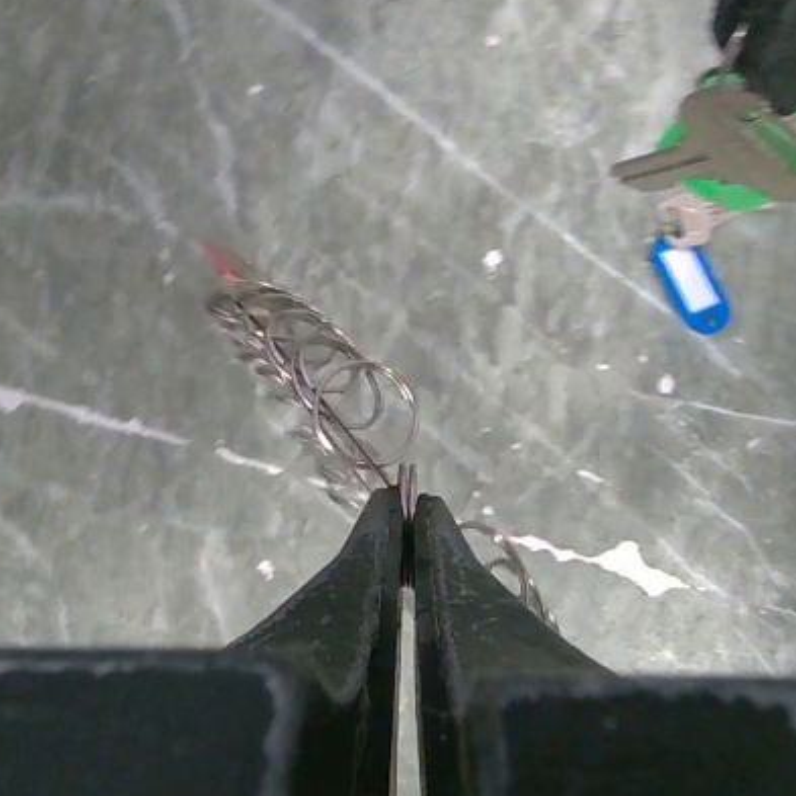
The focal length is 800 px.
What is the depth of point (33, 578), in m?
0.357
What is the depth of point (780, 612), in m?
0.350
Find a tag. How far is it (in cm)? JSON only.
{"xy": [685, 270], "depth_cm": 34.5}
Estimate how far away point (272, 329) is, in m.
0.355
